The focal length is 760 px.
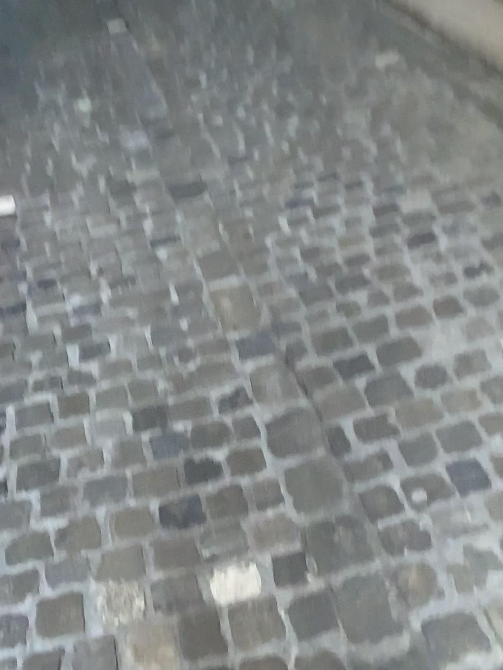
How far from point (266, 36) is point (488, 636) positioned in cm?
329

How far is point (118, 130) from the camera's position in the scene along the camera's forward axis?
10.7 ft

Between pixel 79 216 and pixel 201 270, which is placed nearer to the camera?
pixel 201 270

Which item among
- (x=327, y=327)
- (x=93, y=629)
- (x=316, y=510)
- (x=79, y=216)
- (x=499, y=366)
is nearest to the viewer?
(x=93, y=629)

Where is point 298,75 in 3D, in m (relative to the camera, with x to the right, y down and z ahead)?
(0.20, -1.11, 3.34)

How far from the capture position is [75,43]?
439cm

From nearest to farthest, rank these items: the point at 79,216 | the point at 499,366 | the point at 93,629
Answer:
1. the point at 93,629
2. the point at 499,366
3. the point at 79,216

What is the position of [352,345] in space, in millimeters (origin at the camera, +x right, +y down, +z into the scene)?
(249, 26, 1888)

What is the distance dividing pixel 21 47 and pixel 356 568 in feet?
13.3

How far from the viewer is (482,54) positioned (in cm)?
300

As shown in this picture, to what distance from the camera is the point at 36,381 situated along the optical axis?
1.96 metres

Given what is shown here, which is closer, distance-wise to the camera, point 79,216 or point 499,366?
point 499,366

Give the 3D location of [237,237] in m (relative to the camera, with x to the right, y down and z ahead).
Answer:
(-0.04, -0.30, 2.39)

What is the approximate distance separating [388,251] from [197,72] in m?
1.89

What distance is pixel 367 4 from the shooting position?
3.92 metres

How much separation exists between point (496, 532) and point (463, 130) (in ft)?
5.45

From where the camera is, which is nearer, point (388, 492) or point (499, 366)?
point (388, 492)

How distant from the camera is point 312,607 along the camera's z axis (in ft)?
4.41

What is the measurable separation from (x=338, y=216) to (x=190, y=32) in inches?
89.0

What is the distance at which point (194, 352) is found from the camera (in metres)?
1.97

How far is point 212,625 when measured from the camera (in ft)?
4.39

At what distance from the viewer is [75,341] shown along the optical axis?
2075 millimetres

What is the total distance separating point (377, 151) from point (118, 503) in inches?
63.2
